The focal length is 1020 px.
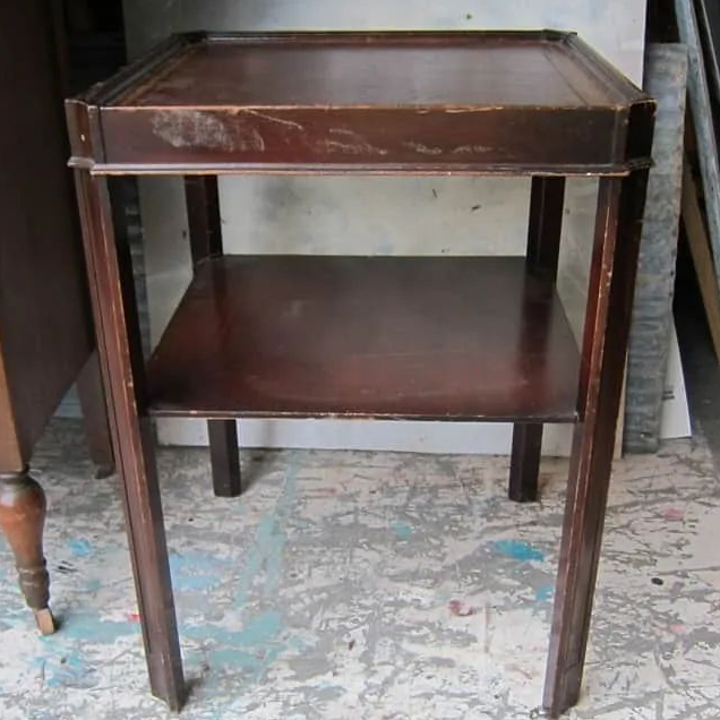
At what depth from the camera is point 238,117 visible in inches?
33.3

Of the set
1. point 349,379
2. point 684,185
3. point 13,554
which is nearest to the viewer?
point 349,379

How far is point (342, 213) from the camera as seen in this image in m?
1.52

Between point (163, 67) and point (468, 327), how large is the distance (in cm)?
45

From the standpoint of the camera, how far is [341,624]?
1.28 m

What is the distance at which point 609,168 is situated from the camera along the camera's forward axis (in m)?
0.84

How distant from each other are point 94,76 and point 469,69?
0.67 metres

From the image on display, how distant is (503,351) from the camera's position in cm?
114

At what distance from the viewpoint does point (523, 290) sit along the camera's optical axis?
130 cm

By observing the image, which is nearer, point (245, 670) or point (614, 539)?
point (245, 670)

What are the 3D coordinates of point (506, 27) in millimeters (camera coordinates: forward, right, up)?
(1399, 201, 455)

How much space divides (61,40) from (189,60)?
25 cm

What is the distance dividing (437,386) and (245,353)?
222 mm

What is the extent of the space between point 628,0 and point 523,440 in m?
0.62

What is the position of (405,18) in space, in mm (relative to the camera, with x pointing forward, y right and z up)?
(1408, 63, 470)

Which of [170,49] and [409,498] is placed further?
[409,498]

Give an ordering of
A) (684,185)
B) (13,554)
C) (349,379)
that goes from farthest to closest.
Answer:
(684,185) → (13,554) → (349,379)

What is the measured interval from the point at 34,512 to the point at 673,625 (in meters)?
0.79

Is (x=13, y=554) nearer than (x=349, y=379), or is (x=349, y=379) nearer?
(x=349, y=379)

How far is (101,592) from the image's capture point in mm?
1337

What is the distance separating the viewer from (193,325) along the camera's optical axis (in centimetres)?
120

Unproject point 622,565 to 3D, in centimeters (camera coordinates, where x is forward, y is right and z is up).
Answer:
(138, 35, -28)

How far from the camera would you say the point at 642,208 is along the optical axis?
89cm
